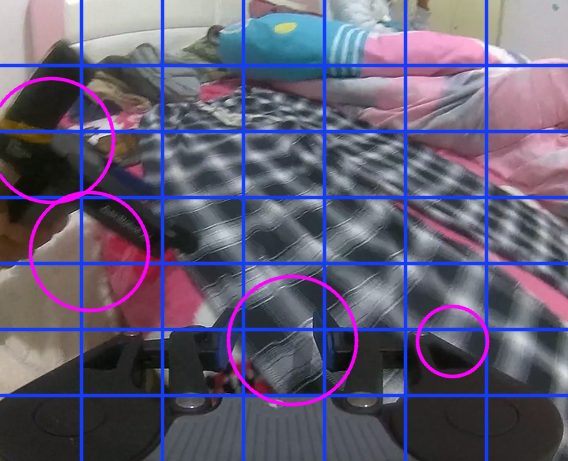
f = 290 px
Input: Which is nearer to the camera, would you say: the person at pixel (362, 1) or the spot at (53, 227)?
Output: The spot at (53, 227), it seems.
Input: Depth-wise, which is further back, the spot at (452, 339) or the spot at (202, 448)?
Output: The spot at (452, 339) lies farther out.
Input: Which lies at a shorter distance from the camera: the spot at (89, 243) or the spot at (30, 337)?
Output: Pretty sure it's the spot at (30, 337).
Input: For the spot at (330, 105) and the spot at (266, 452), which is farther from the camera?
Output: The spot at (330, 105).
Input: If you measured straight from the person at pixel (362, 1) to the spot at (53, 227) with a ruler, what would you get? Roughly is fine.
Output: Best guess: 121 cm.
